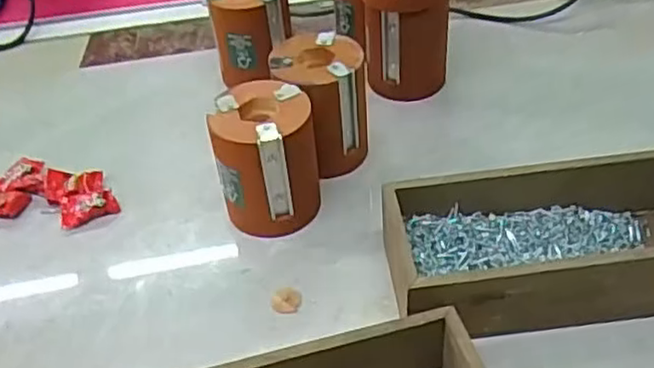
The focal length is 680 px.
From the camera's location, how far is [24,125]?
0.69 meters

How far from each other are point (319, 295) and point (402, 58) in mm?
261

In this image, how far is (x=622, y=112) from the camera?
649 millimetres

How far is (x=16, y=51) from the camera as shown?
0.81 meters

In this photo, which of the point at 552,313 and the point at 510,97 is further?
the point at 510,97

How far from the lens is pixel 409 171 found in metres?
0.61

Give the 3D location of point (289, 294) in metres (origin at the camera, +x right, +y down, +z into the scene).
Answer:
(-0.028, 0.081, 0.501)

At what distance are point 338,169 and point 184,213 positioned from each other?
0.451ft

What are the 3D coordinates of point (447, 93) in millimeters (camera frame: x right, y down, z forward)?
(121, -91, 680)

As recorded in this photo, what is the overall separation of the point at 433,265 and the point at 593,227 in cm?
13.1

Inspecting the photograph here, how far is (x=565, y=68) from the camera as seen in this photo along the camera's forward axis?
0.71 meters

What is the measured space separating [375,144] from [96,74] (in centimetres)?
33.7

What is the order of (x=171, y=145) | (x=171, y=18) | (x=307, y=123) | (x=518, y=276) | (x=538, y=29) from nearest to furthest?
(x=518, y=276) → (x=307, y=123) → (x=171, y=145) → (x=538, y=29) → (x=171, y=18)

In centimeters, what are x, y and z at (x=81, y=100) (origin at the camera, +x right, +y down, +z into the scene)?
(-26.0, -8.8, 71.9)

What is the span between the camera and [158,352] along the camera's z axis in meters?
0.48

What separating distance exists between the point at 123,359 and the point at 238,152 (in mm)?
167

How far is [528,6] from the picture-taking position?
0.76 metres

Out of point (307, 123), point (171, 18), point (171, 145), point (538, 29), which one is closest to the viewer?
point (307, 123)

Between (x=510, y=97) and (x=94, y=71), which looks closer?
(x=510, y=97)

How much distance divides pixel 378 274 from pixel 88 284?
0.734 ft

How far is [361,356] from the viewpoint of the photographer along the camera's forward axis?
410 mm

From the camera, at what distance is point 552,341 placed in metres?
0.46

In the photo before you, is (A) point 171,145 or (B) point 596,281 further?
(A) point 171,145
